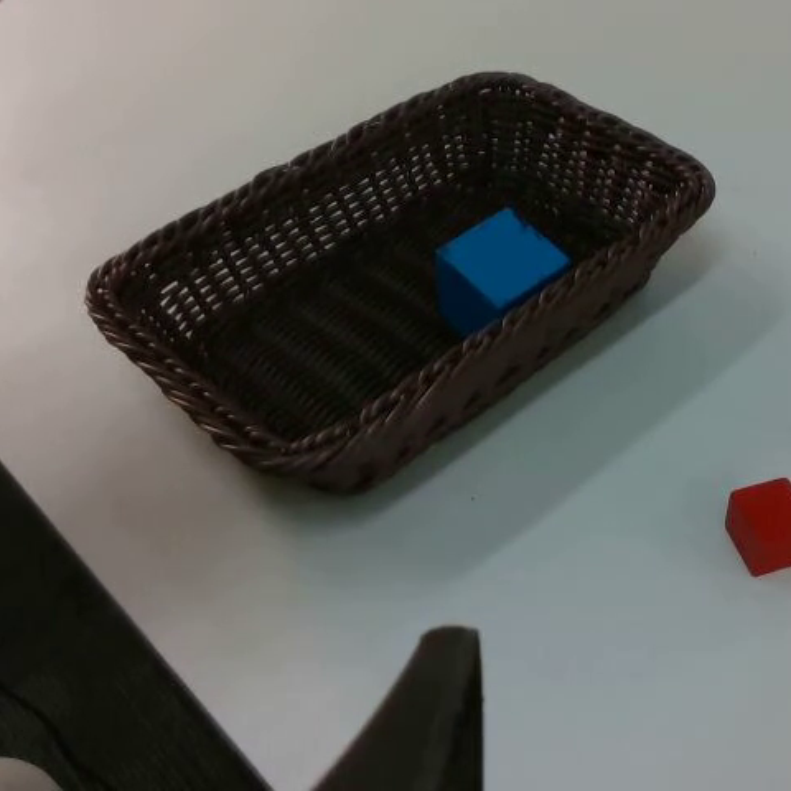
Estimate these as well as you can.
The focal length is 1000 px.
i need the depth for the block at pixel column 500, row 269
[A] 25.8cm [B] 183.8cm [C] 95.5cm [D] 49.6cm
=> D
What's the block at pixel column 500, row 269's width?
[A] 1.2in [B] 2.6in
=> B
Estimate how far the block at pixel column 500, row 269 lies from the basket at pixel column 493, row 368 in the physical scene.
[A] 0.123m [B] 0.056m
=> B
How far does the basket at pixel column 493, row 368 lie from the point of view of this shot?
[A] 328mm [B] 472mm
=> B
